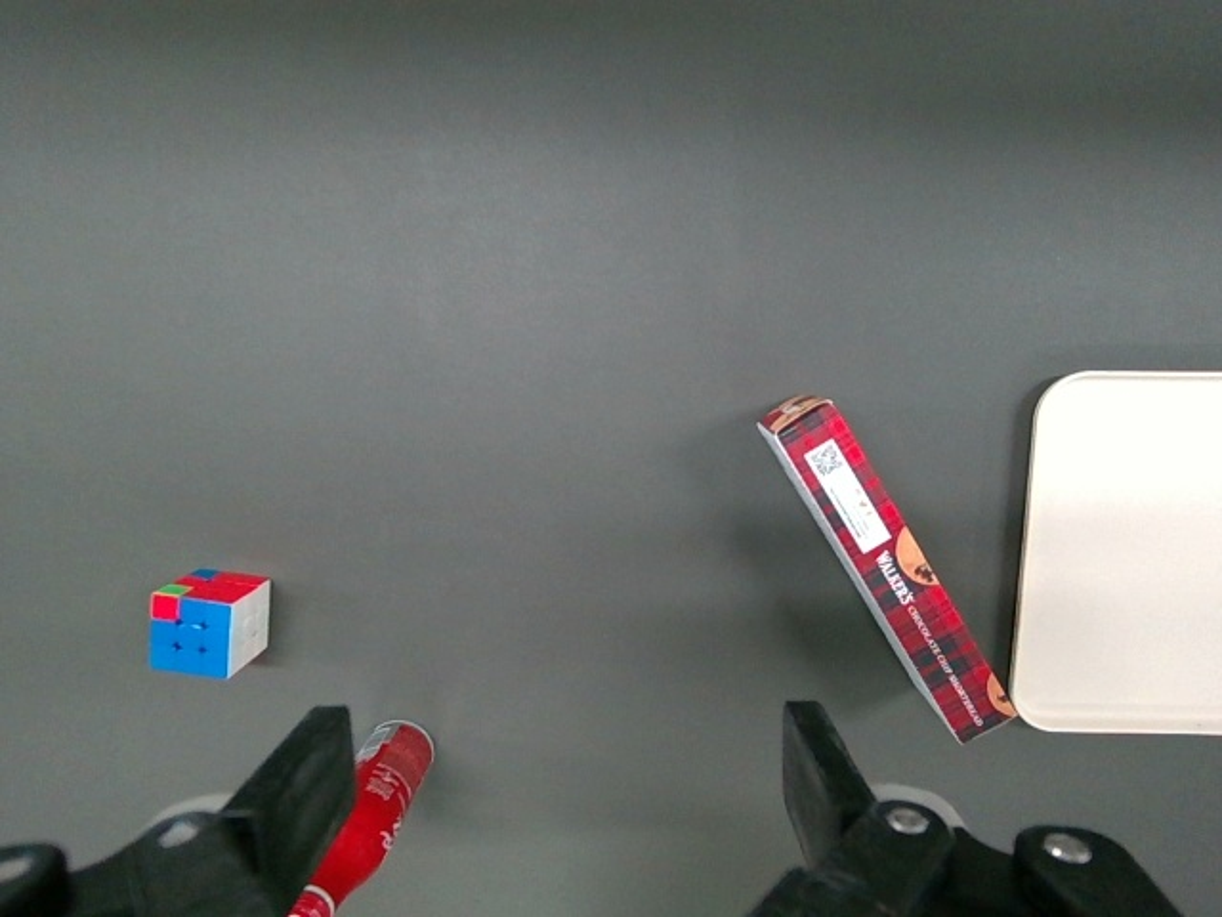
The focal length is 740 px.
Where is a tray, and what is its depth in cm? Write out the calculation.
Position in the image: (1117, 631)
Opposite edges: (1115, 731), (1121, 373)
Size in the image = sqrt((1121 - 1115)**2 + (731 - 373)**2) = 358 px
True size ~ 26.3 cm
Depth = focal length * true size / size in the image = 740 * 26.3 / 358 = 54.4 cm
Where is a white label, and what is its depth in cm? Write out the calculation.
Position in the image: (825, 459)
Opposite edges: (819, 448), (877, 544)
Size in the image = sqrt((877 - 819)**2 + (544 - 448)**2) = 112 px
True size ~ 7.0 cm
Depth = focal length * true size / size in the image = 740 * 7.0 / 112 = 46.2 cm
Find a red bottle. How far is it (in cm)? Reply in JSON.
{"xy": [396, 755], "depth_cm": 50.1}
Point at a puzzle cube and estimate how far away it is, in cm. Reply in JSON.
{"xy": [210, 616], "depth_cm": 48.0}
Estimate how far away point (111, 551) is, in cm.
54.3
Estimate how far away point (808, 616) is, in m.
0.545
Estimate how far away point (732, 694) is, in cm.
55.7
